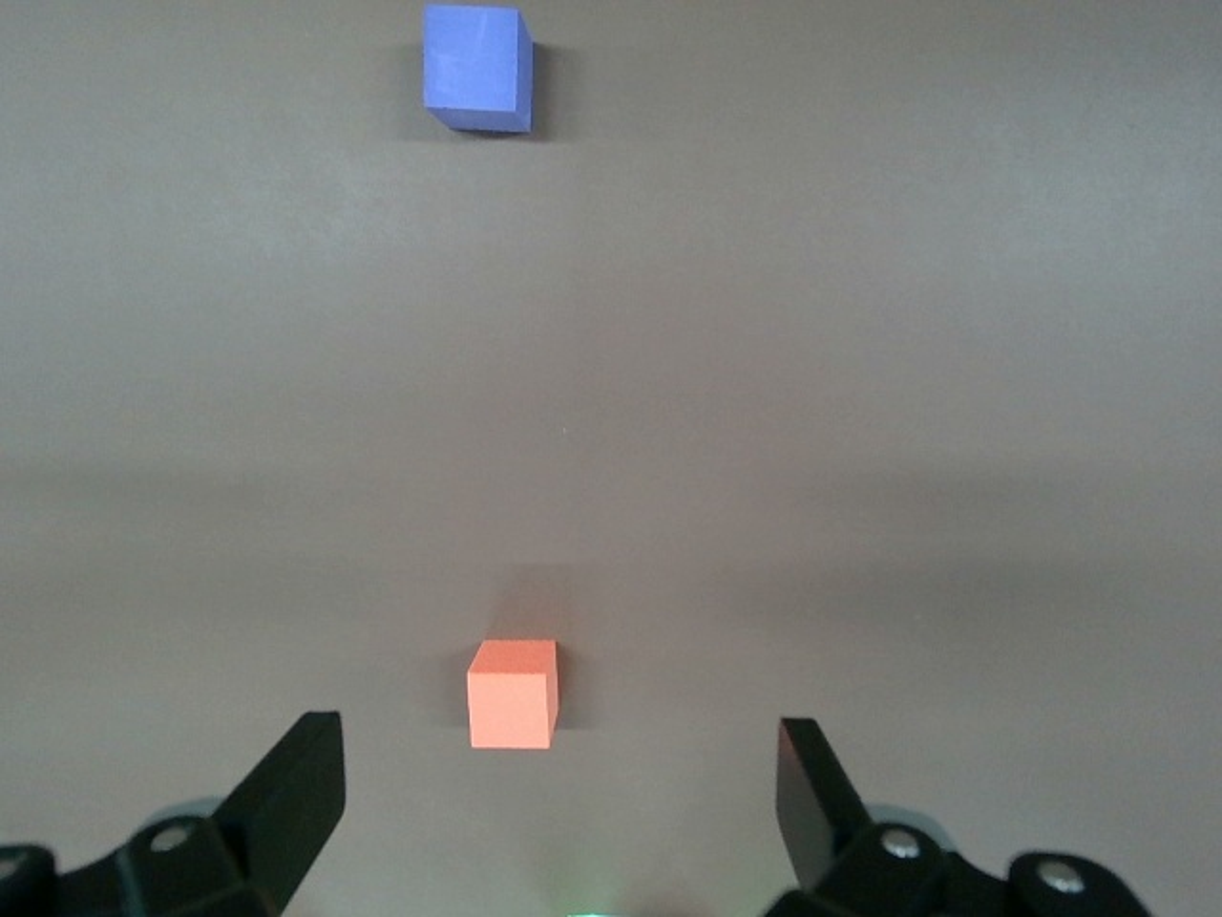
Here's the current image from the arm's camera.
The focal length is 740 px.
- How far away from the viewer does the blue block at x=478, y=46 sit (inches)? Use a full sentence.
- From where the picture was taken, the blue block at x=478, y=46 is about 18.1 in away.
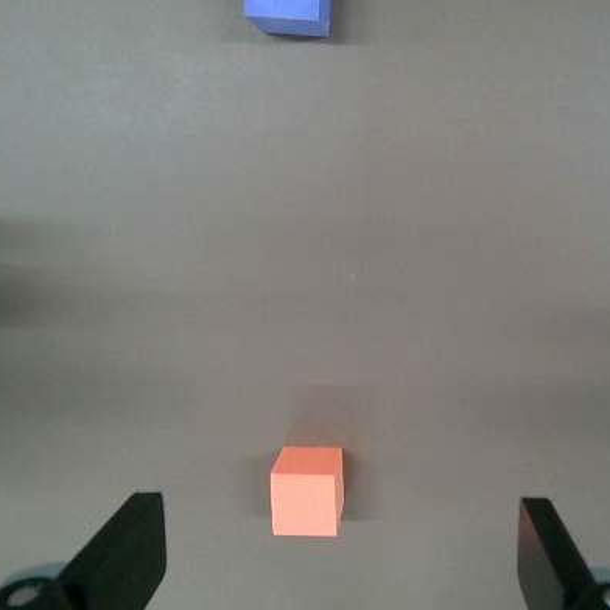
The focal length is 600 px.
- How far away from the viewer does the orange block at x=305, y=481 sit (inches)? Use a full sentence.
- From where the picture was taken, the orange block at x=305, y=481 is about 21.9 in away.
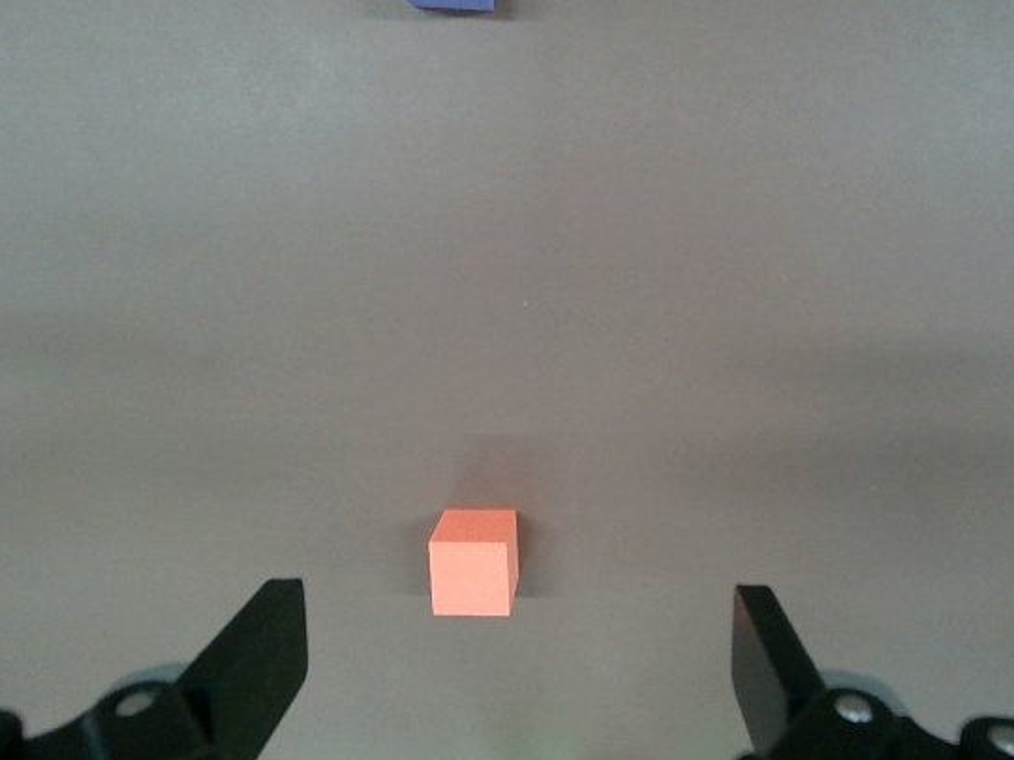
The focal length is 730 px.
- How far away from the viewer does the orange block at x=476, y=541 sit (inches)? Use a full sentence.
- From where the picture was taken, the orange block at x=476, y=541 is about 22.0 in away.
